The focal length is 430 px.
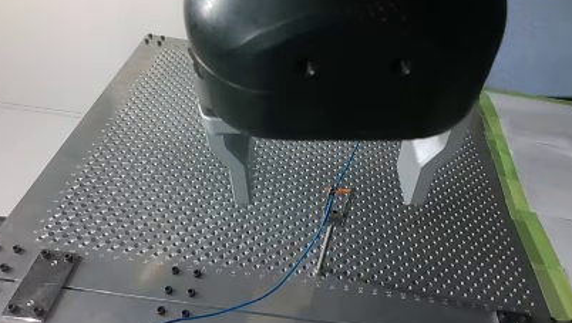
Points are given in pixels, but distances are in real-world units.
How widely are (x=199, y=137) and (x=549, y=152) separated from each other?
2.399ft

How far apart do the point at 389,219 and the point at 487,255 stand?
159mm

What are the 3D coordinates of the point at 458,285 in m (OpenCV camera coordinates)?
(0.252, 0.180, 0.621)

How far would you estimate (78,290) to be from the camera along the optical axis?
55.3cm

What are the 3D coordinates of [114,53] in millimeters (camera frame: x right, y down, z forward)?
(-649, -409, 1675)

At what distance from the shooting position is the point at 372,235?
675 millimetres

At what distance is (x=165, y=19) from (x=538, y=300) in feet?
4.642

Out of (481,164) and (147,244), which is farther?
(481,164)

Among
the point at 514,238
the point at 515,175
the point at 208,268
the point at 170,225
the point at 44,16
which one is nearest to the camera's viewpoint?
the point at 208,268

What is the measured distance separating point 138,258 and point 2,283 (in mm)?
163

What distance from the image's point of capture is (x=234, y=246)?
63.1 centimetres

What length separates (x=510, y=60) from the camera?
110.6 cm

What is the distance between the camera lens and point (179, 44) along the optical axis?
107.9 centimetres

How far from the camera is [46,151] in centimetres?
173.2

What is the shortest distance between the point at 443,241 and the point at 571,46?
0.729 meters

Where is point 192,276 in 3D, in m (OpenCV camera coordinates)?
(-0.126, 0.156, 0.585)

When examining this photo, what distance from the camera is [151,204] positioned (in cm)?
67.6

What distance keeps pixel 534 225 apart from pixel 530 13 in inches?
22.76

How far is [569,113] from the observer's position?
105.4cm

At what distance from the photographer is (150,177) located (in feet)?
2.365

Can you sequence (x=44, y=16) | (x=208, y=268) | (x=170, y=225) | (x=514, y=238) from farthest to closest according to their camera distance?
(x=44, y=16), (x=514, y=238), (x=170, y=225), (x=208, y=268)

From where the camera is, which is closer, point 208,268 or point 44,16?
point 208,268
